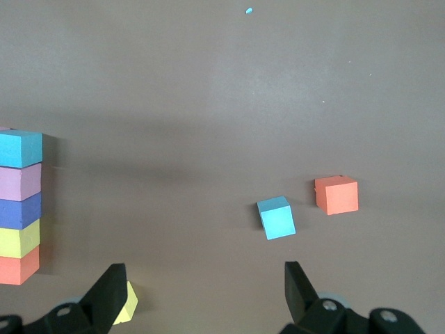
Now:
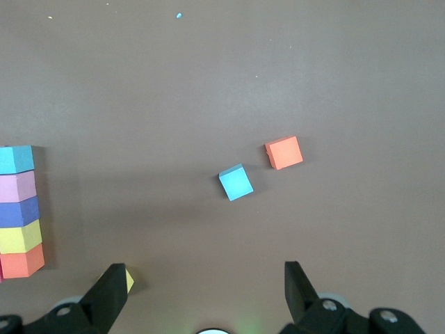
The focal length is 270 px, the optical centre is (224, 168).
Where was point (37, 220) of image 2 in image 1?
[37, 220]
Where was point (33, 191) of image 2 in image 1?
[38, 187]
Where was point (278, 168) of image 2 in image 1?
[329, 213]
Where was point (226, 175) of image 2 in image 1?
[269, 211]
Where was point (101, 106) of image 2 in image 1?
[135, 103]
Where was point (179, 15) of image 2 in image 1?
[249, 10]
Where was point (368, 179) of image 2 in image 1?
[416, 235]
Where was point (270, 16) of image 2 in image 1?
[356, 33]
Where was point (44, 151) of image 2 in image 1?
[58, 142]
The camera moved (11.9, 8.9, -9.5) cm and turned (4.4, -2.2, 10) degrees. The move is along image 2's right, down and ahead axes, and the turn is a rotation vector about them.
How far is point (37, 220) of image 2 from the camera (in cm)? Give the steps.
Same point in image 1: (37, 220)
Lens distortion: small
Corrected for the turn = (37, 220) rotated by (-4.4, 2.2, -10) degrees = (61, 271)
Parallax in y = 271 − 220 = 51 px
Pixels from centre = 271 − 168 = 103 px
Depth = (focal length × move down − pixels from centre × move ahead) ÷ parallax = (270 × 8.9 − 103 × (-9.5)) ÷ 51 = (2403 − (-978.5)) ÷ 51 = 3381.5 ÷ 51 = 66.3 cm
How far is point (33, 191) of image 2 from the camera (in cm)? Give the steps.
Same point in image 1: (38, 187)
Lens distortion: small
Corrected for the turn = (38, 187) rotated by (-4.4, 2.2, -10) degrees = (58, 238)
Parallax in y = 238 − 191 = 47 px
Pixels from centre = 238 − 168 = 70 px
Depth = (focal length × move down − pixels from centre × move ahead) ÷ parallax = (270 × 8.9 − 70 × (-9.5)) ÷ 47 = (2403 − (-665)) ÷ 47 = 3068 ÷ 47 = 65.3 cm
